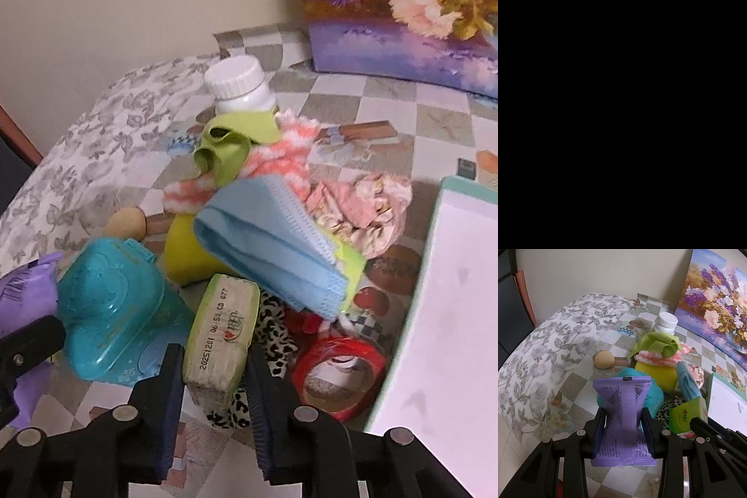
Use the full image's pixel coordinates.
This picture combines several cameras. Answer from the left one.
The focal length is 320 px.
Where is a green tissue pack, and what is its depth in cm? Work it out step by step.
Pixel: (222, 334)
Endpoints: (189, 336), (247, 351)
Span in the image = sqrt((247 - 189)^2 + (351 - 336)^2) = 60 px
Actual span: about 2.2 cm
Distance from the camera = focal length * actual span / span in the image = 320 * 2.2 / 60 = 11.7 cm
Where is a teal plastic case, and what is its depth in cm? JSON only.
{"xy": [111, 307], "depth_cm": 17.4}
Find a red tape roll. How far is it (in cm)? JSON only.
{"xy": [339, 370], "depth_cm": 19.2}
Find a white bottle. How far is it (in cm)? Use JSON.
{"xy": [239, 82], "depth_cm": 22.7}
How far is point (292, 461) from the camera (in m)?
0.06
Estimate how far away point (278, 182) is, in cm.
19.5
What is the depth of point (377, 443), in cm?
6.6
